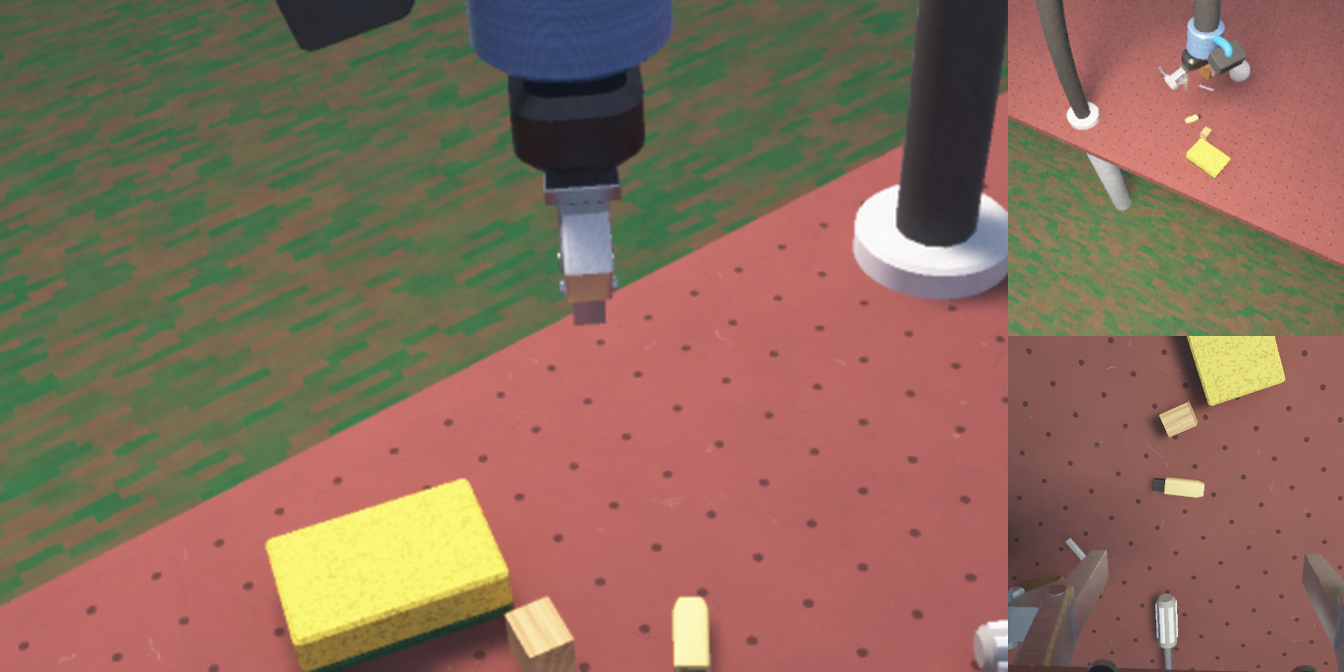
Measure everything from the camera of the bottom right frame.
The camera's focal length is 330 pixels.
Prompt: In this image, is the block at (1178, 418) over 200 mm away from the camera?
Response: Yes.

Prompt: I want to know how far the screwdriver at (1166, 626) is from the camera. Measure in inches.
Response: I'd say 14.2 in.

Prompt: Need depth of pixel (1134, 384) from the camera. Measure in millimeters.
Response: Looks like 297 mm.

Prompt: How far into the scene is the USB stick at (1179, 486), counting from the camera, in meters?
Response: That's 0.317 m.

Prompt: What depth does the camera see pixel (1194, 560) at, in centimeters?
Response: Somewhere near 35.5 cm.

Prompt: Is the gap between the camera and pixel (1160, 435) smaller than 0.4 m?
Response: Yes.

